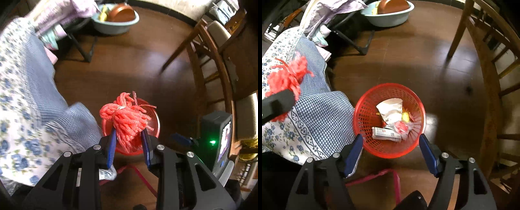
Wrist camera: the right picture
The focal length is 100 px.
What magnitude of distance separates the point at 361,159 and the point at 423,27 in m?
0.915

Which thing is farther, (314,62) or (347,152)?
(314,62)

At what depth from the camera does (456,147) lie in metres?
0.370

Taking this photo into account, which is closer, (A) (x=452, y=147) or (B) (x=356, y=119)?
(B) (x=356, y=119)

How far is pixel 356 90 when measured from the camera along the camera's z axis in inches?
20.18

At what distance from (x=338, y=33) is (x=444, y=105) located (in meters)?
0.616

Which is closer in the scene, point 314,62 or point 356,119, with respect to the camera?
point 356,119

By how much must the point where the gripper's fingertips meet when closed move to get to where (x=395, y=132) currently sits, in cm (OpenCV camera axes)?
(1.3, 4.3, 21.0)

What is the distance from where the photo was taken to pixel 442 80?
1.405 feet

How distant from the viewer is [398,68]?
1.581 ft

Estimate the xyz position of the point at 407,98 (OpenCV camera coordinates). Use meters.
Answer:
(0.050, -0.036, 0.304)

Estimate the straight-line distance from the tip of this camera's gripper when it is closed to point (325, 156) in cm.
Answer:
16.0

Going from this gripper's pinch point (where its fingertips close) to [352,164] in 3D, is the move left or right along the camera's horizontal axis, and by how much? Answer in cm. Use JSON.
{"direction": "left", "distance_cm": 3.7}

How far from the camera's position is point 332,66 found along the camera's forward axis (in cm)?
59.5

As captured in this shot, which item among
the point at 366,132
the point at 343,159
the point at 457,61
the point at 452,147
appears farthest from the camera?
the point at 457,61

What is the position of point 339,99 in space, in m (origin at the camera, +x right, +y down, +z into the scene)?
(-0.168, -0.033, 0.290)

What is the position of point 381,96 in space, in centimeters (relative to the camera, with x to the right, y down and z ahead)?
(-3.3, -4.3, 32.7)

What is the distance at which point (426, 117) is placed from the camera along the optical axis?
1.379 feet

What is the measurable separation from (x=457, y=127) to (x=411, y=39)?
560 millimetres

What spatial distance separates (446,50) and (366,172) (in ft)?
2.658

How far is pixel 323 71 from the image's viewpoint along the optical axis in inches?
15.33

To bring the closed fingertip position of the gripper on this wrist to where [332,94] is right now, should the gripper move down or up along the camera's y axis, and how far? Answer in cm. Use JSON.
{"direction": "up", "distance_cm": 8.8}

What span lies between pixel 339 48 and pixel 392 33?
1.464 ft

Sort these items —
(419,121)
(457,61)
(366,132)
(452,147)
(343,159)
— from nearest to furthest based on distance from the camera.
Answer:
(343,159), (419,121), (366,132), (452,147), (457,61)

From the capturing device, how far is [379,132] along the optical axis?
32.9 centimetres

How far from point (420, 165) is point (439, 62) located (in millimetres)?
528

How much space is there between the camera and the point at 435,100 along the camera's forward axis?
42.3cm
